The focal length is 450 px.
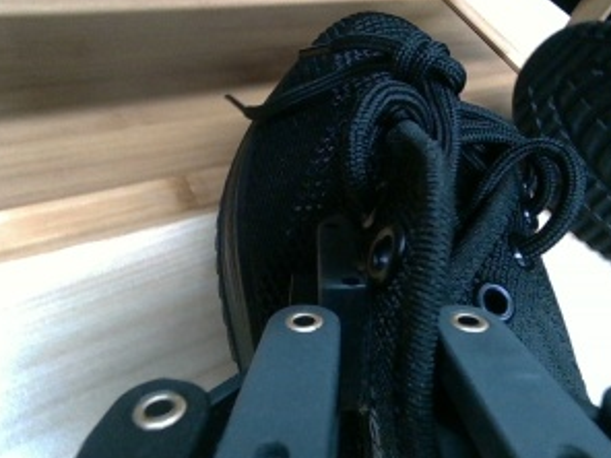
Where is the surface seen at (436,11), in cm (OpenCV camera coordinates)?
(11.9, -19.7, 39.9)

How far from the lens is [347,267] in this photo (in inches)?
3.50

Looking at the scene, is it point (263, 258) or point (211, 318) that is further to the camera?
point (211, 318)

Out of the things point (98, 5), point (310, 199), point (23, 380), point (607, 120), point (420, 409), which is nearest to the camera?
point (420, 409)

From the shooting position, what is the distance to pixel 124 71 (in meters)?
0.27

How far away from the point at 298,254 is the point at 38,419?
124 millimetres

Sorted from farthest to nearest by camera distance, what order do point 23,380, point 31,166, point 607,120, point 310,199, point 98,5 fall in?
point 98,5
point 607,120
point 31,166
point 23,380
point 310,199

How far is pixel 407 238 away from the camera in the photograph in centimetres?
8.1

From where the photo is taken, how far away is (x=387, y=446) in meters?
0.07

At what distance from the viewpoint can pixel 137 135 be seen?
242 mm

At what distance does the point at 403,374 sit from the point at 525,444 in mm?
24

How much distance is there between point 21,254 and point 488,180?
0.19 m

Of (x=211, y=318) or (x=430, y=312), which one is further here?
(x=211, y=318)

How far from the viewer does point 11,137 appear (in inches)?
8.78

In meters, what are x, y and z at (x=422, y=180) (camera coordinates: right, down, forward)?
(0.022, -0.009, 0.083)

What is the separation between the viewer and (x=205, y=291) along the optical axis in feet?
0.67

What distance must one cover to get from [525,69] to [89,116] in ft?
0.87

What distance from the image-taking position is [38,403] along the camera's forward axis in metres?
0.17

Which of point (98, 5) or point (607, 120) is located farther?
point (98, 5)

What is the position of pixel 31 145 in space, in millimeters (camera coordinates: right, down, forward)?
(-135, -41, 223)

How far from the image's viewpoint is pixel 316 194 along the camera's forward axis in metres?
0.11

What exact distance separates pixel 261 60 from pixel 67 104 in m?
0.12

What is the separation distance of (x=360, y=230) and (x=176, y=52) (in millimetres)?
240
